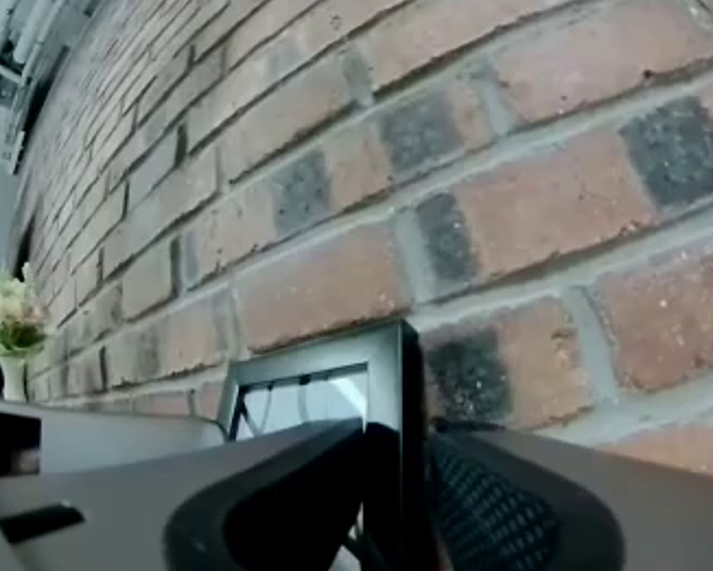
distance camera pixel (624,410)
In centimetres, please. Roughly 9.5 cm
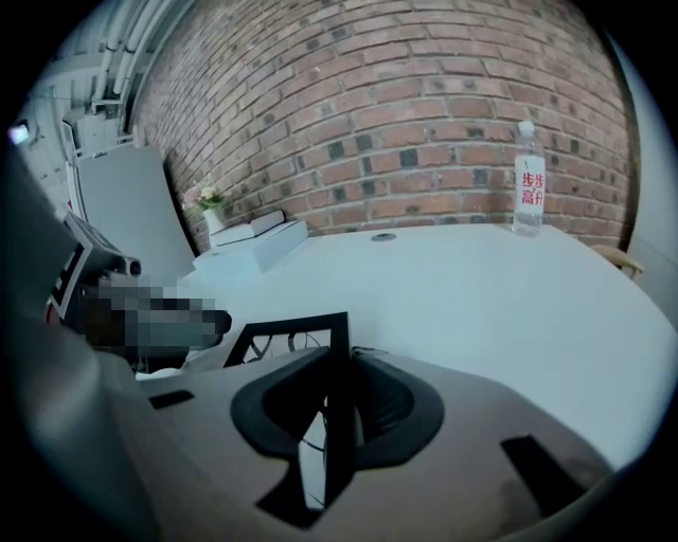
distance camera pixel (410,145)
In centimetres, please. Roughly 30.8 cm
